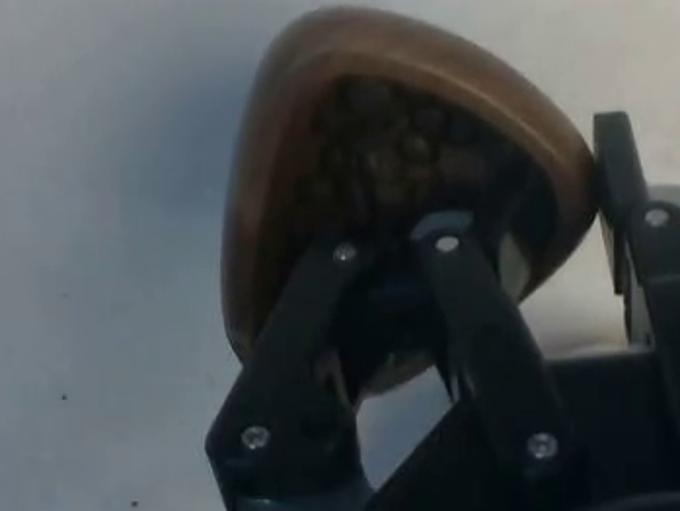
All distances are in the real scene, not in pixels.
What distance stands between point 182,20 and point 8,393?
0.138m

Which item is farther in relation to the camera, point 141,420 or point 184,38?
point 141,420

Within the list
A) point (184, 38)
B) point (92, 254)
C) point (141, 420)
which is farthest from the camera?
point (141, 420)

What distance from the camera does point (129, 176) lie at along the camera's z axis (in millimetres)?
354

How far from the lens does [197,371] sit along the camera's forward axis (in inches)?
15.25

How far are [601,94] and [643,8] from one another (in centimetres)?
2.6

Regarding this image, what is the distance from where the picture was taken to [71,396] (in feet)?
1.281

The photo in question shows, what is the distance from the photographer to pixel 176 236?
1.193 feet

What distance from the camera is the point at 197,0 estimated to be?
1.082 ft

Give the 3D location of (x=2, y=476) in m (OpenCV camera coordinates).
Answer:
(-0.113, 0.075, 0.405)

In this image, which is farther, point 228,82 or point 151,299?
point 151,299

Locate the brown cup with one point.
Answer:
(390, 176)

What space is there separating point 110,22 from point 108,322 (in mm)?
96

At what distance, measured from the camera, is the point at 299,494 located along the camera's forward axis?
158 millimetres

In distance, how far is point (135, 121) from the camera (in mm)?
346

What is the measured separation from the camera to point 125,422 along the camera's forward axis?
0.396 m

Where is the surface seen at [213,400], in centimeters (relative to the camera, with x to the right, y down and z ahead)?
(-4.2, 4.8, 39.3)

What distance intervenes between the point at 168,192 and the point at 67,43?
50mm
